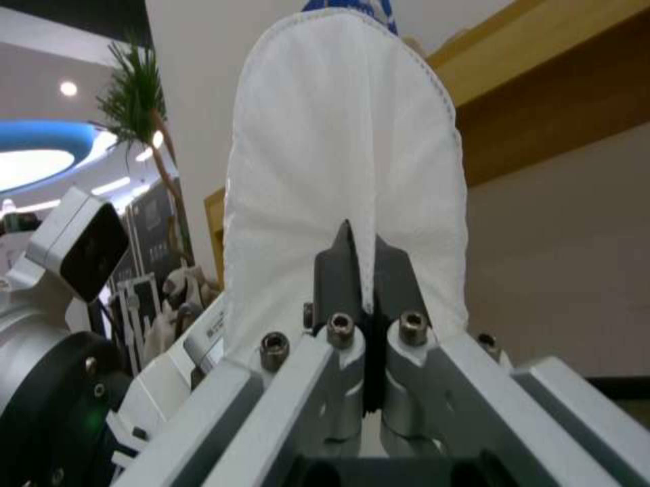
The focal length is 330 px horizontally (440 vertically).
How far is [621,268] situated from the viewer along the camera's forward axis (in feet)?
3.149

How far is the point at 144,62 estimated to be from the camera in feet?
8.012

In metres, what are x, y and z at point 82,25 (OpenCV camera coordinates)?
(-3.087, -2.084, 4.132)

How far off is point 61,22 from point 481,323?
5195 mm

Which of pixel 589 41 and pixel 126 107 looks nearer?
pixel 589 41

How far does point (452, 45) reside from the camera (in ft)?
2.205

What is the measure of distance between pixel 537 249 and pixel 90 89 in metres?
5.714

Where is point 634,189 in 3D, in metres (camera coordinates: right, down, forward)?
(0.857, -0.117, 0.921)

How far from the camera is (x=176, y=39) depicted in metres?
2.153

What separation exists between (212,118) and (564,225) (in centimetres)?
185.1

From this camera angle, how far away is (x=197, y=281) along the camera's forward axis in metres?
1.434

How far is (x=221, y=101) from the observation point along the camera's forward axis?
6.406 feet

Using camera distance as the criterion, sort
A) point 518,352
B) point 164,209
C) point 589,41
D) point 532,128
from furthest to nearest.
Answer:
point 164,209 → point 518,352 → point 532,128 → point 589,41

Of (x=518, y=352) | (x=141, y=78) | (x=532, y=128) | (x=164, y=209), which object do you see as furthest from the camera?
(x=164, y=209)

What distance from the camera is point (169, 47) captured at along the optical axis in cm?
221.5

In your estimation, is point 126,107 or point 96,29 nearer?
point 126,107

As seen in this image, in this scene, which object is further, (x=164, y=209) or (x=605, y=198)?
(x=164, y=209)

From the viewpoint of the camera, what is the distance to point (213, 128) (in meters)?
2.036

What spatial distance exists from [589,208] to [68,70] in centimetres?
564.7

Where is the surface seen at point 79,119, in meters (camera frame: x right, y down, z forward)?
(-3.767, -1.434, 4.969)

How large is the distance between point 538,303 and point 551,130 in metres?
0.438

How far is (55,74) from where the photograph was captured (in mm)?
4290

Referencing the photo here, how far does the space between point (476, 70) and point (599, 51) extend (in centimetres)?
23.5
